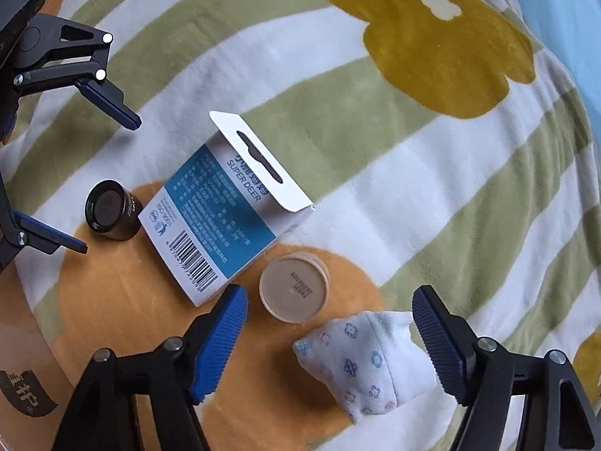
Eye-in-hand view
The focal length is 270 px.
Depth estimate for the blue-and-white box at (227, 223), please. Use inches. 5.1 in
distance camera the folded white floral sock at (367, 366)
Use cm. 11.6 cm
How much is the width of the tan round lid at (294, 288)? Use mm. 35 mm
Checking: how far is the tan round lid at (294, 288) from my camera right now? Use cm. 12.7 cm
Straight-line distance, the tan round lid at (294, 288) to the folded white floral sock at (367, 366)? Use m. 0.053 m
